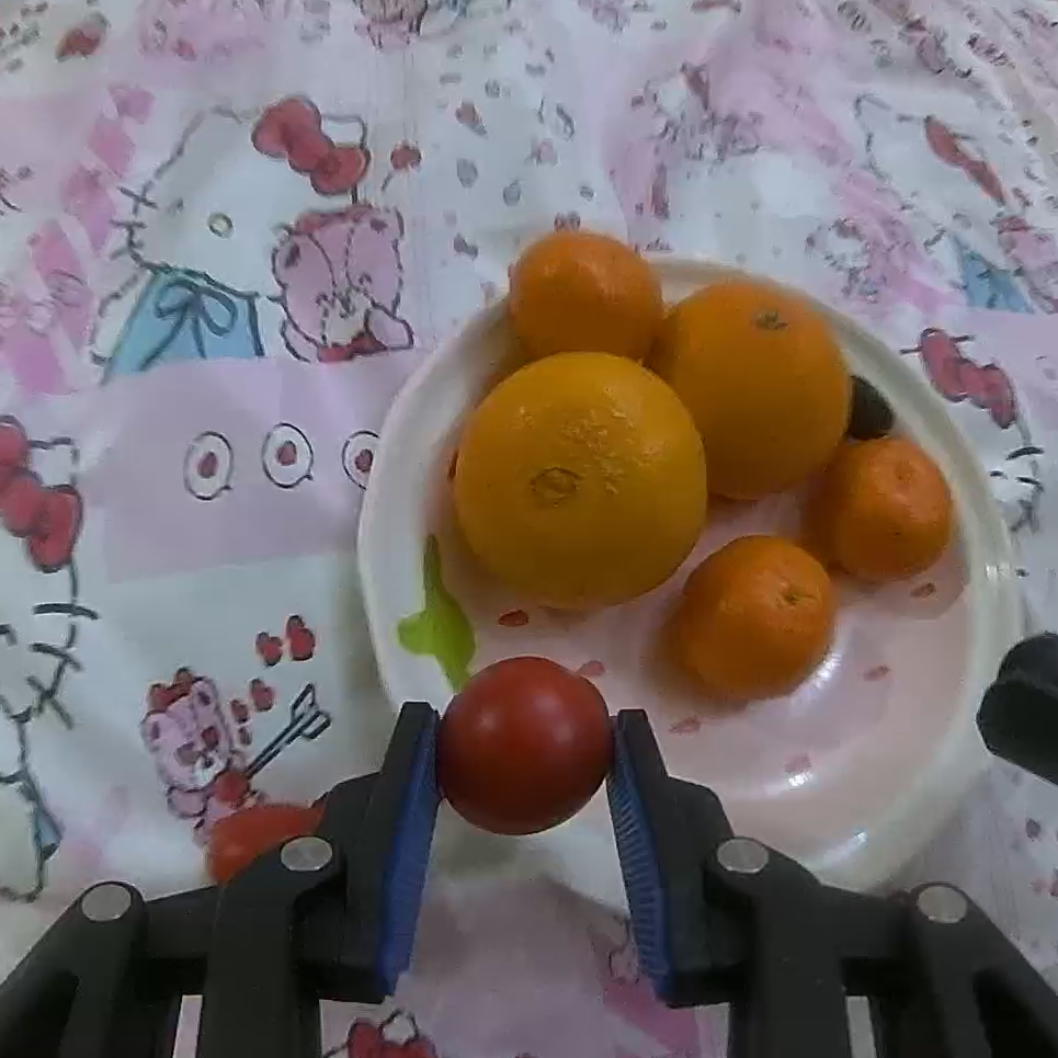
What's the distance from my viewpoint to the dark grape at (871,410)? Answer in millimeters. Approximately 188 millimeters
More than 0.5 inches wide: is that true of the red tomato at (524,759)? Yes
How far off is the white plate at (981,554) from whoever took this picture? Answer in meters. Approximately 0.183 meters
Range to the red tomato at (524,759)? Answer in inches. Approximately 4.2 inches
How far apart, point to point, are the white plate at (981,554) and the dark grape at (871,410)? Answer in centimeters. Approximately 6.0 centimeters
